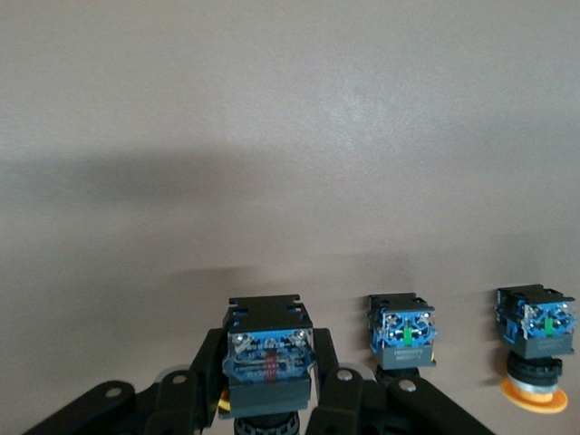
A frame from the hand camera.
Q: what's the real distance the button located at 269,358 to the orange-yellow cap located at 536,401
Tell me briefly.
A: Estimated: 21.0 centimetres.
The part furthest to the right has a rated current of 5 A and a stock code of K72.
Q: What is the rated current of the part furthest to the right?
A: 5 A
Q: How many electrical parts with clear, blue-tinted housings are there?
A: Three
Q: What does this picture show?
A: Black gripper fingers are around one of three black, grey and blue button-like electrical parts on a plain greyish surface.
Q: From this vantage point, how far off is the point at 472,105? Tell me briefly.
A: Approximately 21.6 centimetres.
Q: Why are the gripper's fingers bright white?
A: They aren't white; the gripper's fingers are black.
